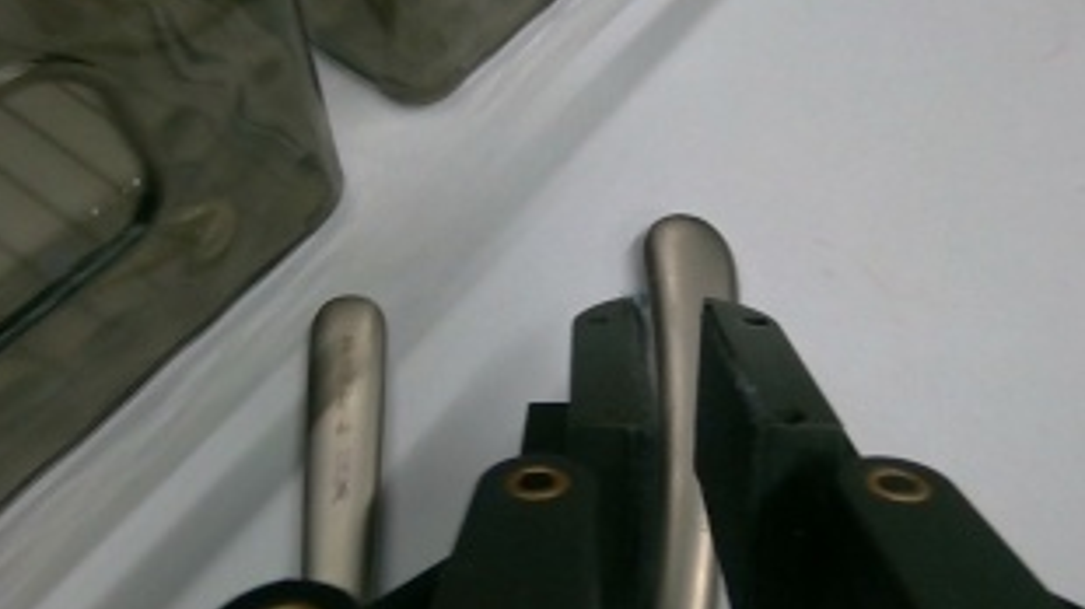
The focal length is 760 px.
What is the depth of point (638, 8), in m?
0.19
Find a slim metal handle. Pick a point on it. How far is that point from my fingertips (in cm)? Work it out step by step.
Where the fingertips would meet: at (666, 365), depth ~ 11.4 cm
Slim metal handle: at (348, 355), depth ~ 13.3 cm
Ahead = object depth - fingertip depth = 13.3 - 11.4 = 1.9 cm
Right of the fingertips ~ -5.4 cm
Down from the fingertips ~ 0.0 cm
Straight-line distance = sqrt(ahead**2 + right**2 + down**2) = sqrt(1.9**2 + (-5.4)**2 + 0.0**2) = 5.7 cm
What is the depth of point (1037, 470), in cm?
14.2
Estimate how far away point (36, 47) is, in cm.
8.3
